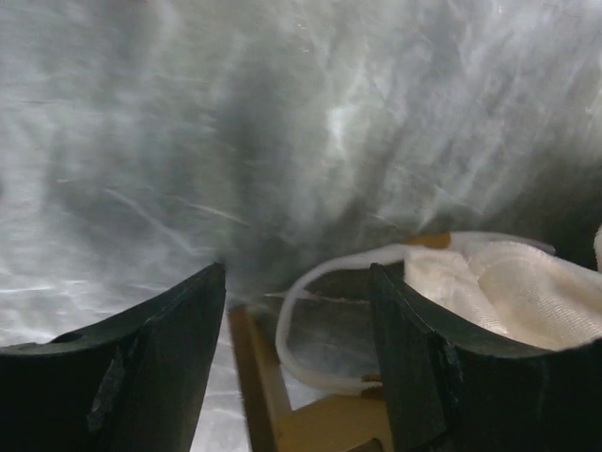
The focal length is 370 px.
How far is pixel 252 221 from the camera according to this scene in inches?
5.55

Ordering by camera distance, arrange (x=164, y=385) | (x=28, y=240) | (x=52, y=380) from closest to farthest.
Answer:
1. (x=52, y=380)
2. (x=164, y=385)
3. (x=28, y=240)

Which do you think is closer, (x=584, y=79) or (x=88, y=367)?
(x=88, y=367)

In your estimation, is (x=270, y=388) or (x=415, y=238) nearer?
(x=270, y=388)

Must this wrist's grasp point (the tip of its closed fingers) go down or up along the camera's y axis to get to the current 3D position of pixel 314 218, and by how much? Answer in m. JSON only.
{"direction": "up", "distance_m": 0.020}

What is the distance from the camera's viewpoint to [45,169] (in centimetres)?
10.6

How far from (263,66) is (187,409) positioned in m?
0.101

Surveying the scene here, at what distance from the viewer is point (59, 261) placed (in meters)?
0.126

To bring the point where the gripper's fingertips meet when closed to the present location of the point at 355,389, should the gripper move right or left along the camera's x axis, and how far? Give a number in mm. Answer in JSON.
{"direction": "right", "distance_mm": 24}

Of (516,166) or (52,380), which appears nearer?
(52,380)

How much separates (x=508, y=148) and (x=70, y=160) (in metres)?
0.164

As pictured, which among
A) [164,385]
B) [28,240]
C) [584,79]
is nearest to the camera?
[164,385]

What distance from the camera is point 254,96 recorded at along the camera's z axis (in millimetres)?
112

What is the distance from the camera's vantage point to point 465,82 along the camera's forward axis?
13.1cm

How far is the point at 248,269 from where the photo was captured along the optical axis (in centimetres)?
15.6

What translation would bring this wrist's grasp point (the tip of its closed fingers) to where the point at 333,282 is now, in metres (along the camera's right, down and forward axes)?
(0.017, 0.010, 0.029)

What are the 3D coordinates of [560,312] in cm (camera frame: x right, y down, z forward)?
(9.0, 3.2, 13.2)

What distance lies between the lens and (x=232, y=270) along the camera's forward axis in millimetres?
153

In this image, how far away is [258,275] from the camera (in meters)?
0.160

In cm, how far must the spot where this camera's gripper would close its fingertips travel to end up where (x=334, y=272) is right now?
3.1

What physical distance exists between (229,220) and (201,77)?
0.052 meters

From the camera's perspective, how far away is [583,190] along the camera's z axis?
194 mm

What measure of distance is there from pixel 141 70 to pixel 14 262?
78mm

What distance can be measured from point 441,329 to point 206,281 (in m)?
0.075

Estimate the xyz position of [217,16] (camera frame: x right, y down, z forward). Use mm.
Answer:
(-24, -54, 96)

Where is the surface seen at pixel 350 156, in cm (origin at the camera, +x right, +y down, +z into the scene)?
(1.5, -2.5, 13.6)
